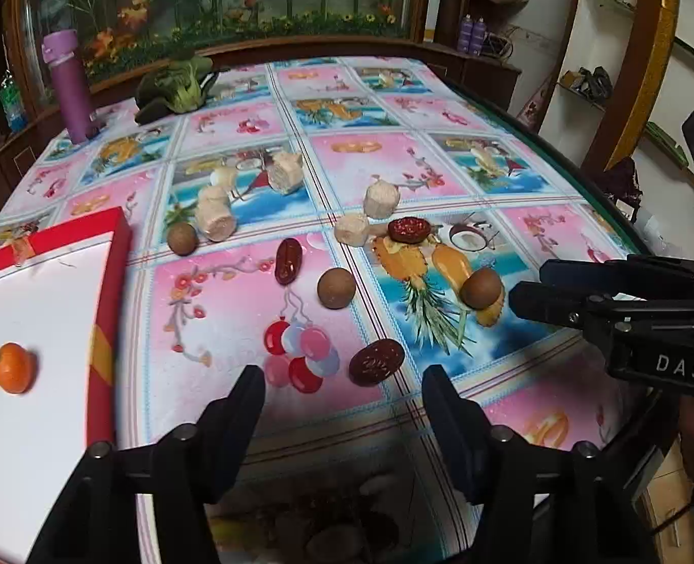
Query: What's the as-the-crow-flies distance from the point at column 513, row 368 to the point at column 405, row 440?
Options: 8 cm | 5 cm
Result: 8 cm
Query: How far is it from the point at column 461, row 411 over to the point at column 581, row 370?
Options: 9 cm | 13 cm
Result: 13 cm
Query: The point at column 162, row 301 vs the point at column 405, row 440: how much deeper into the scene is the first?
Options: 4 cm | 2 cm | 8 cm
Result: 4 cm
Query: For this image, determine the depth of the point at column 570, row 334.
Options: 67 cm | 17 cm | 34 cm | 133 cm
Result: 17 cm
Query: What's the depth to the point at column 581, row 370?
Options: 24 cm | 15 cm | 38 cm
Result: 15 cm
